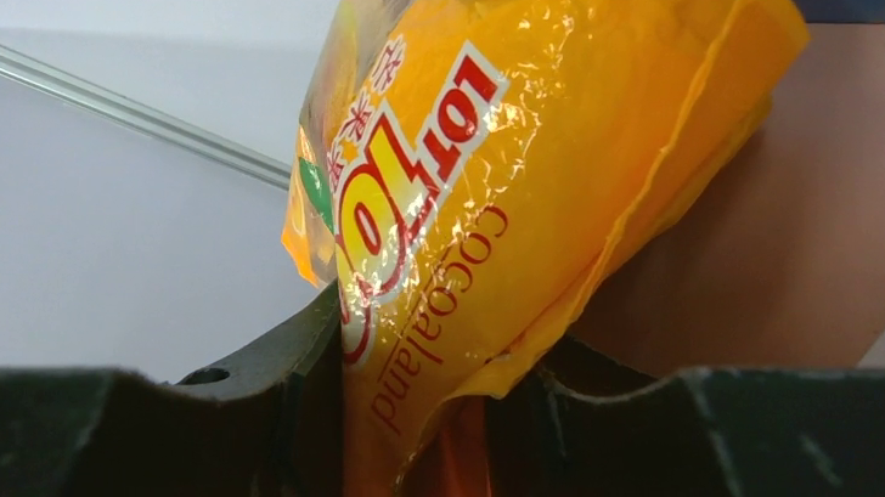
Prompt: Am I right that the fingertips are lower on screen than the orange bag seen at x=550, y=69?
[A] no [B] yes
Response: [B] yes

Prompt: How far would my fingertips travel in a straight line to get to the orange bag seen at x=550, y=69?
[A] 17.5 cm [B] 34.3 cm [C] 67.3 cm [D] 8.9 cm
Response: [D] 8.9 cm

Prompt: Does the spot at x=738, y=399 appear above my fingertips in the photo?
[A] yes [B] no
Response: [B] no

